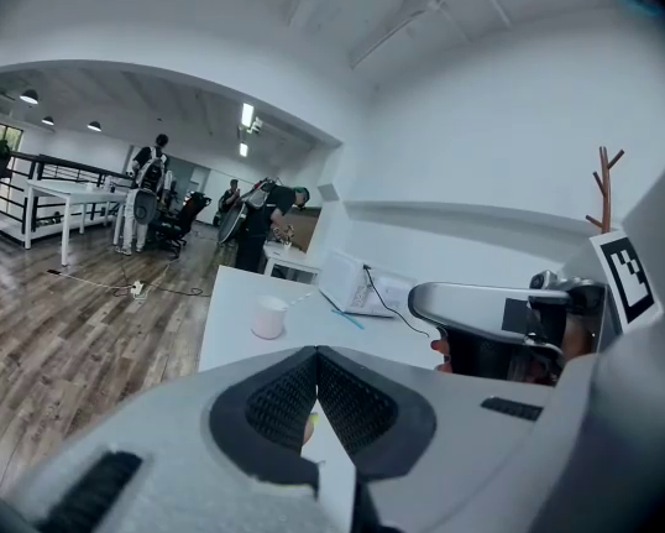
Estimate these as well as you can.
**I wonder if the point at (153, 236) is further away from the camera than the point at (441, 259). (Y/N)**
Y

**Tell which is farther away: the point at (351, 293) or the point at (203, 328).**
the point at (203, 328)

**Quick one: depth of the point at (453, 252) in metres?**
roughly 1.05 metres

